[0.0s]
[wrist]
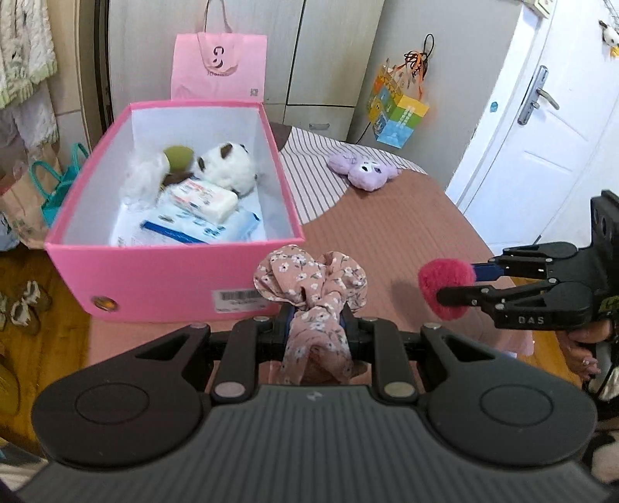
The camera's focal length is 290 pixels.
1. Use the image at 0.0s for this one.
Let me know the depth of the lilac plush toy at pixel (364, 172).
44.7 cm
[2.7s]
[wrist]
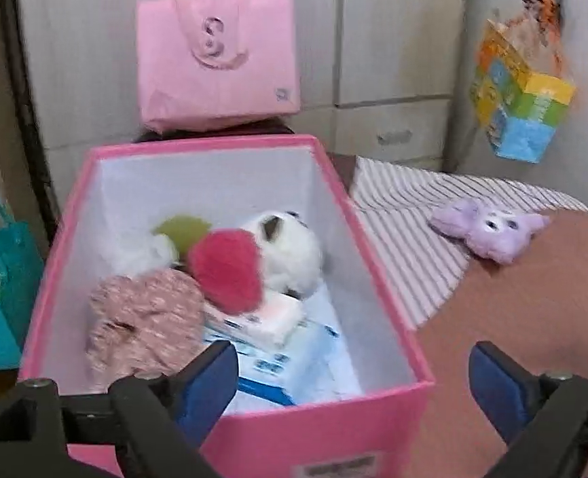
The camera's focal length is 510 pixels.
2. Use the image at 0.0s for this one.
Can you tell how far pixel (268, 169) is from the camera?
32.3 cm
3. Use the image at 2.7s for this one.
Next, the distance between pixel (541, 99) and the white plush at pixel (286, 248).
70.1 cm
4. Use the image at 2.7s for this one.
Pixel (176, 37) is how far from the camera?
91.9 cm
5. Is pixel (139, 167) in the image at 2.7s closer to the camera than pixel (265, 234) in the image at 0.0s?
no
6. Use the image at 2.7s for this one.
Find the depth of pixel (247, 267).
35.4 cm
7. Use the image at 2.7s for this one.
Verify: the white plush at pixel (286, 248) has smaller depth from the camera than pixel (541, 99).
yes
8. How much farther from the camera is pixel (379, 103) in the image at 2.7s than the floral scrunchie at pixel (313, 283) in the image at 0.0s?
111.8 cm
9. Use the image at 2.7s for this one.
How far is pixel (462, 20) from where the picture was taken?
118.3 cm
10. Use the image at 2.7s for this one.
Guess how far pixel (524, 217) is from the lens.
48.9 cm
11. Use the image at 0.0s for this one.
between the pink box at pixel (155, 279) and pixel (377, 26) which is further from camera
pixel (377, 26)
